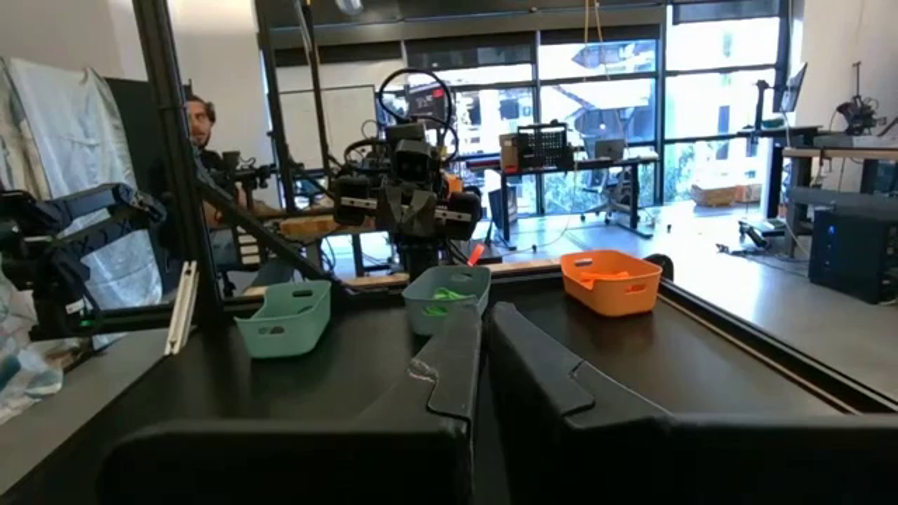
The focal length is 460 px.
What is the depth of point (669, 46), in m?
4.611
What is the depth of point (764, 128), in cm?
390.8
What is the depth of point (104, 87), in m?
3.284
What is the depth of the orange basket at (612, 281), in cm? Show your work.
Physical size: about 13.6 cm
Edge pixels: (564, 283), (658, 283)
Size in the image = 658 - 564 = 94 px
Distance from the camera = focal length * physical size / size in the image = 460 * 13.6 / 94 = 66.6 cm
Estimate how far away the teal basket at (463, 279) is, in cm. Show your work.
Physical size: about 11.9 cm
Edge pixels: (404, 300), (487, 300)
Size in the image = 487 - 404 = 83 px
Distance from the camera = focal length * physical size / size in the image = 460 * 11.9 / 83 = 66.0 cm
